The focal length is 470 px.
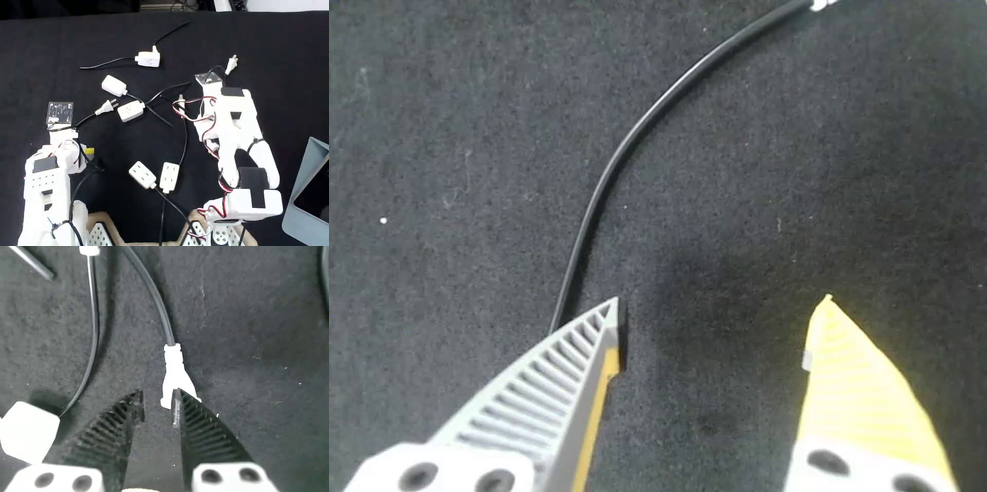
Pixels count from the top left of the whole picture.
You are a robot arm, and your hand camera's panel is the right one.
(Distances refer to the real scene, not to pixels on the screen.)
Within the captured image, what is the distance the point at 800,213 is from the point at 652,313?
0.054 meters

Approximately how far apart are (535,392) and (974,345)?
123 mm

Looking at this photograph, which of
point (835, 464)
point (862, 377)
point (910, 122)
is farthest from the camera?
point (910, 122)

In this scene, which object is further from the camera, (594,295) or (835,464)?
(594,295)

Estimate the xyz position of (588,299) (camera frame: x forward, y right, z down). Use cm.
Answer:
(14.7, -1.8, 1.9)

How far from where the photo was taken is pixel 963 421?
135 mm

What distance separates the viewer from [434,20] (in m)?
0.152

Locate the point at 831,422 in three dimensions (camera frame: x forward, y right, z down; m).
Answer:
(0.085, 0.033, 0.033)

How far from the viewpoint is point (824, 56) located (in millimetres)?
138

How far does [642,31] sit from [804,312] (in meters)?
0.099

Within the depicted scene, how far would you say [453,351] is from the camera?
15.3 cm

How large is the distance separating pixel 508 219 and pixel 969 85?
14.2 centimetres

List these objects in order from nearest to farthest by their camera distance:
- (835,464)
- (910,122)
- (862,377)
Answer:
1. (835,464)
2. (862,377)
3. (910,122)

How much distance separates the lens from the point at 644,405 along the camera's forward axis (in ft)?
0.478

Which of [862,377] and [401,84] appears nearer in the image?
[862,377]

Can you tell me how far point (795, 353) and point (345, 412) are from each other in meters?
0.149

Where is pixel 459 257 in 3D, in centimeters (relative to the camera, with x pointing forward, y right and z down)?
(15.2, -6.1, 0.5)

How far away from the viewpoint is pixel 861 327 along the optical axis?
0.138 meters

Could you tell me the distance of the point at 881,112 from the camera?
13.6 centimetres

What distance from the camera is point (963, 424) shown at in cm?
13.5

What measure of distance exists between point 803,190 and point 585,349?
7.9 cm

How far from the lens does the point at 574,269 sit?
147 mm
